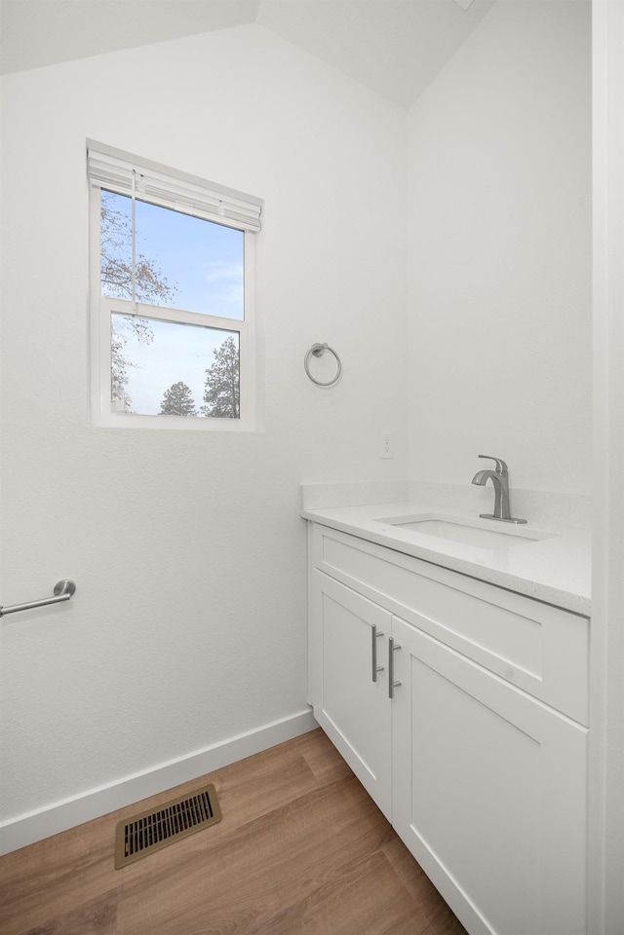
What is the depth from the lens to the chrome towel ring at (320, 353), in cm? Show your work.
Opposite edges: (322, 342), (322, 388)
Physical span across the view ≈ 19.0 cm
Apparent span = 388 − 342 = 46 px
Focal length ≈ 390 px
Distance = focal length × physical span / apparent span = 390 × 19.0 / 46 = 161.1 cm
